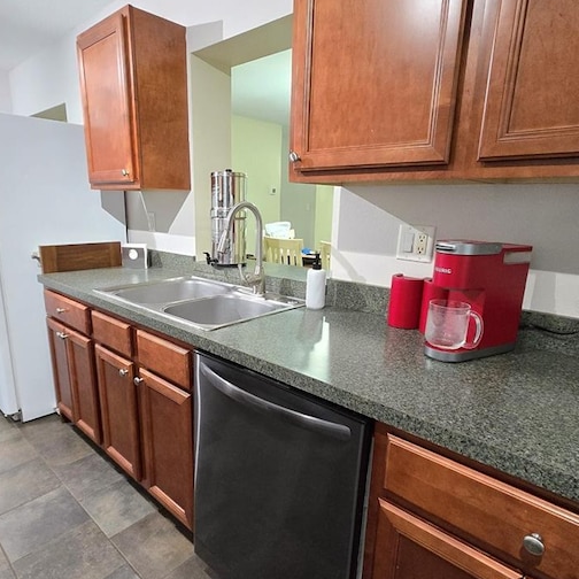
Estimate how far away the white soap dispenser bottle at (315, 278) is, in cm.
151.1
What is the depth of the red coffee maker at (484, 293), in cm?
101.0
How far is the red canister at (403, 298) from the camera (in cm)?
128.3
